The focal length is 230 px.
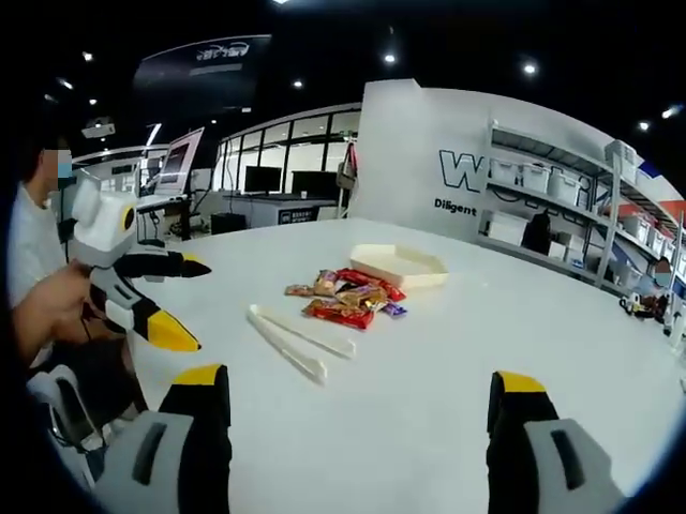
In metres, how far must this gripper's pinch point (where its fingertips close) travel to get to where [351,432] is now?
0.07

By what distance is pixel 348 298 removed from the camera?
0.31 m

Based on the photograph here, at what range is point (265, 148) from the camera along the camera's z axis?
388.1 centimetres

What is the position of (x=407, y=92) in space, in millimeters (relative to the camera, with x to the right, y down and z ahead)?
(664, -2303, 2191)

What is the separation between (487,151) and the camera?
62.55 inches

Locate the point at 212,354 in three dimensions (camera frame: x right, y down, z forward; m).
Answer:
(-0.144, 0.085, 0.181)

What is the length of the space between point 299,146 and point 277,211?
2.23 meters

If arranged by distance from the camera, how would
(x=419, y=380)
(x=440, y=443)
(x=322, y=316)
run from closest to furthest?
(x=440, y=443) < (x=419, y=380) < (x=322, y=316)

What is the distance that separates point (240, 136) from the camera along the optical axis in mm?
4052

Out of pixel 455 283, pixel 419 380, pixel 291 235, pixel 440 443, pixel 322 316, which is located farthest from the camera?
pixel 291 235

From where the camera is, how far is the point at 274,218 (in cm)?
213.6

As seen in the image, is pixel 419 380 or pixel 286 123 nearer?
pixel 419 380

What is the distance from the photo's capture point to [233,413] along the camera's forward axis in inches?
5.05

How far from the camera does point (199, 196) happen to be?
2.91 m

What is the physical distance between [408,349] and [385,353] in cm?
3.0

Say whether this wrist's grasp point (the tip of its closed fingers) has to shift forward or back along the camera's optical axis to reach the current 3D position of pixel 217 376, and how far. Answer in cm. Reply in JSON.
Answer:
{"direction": "back", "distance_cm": 5.1}

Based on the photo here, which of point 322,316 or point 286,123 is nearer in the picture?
point 322,316

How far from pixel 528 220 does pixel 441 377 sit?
2.71m

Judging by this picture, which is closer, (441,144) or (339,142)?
(441,144)

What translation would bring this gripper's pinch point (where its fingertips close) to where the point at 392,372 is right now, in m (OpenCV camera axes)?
(0.024, 0.044, 0.076)

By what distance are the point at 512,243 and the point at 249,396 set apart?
229.5 centimetres

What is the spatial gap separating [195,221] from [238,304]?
3717 mm

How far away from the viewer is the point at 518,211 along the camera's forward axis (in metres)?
2.05

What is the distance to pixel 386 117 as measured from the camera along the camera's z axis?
7.841ft

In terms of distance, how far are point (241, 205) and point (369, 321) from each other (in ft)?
8.66

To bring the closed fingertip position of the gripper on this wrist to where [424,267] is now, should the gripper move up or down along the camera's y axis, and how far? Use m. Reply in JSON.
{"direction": "up", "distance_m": 0.063}

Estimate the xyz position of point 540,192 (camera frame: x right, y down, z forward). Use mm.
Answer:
(1634, -696, 1414)
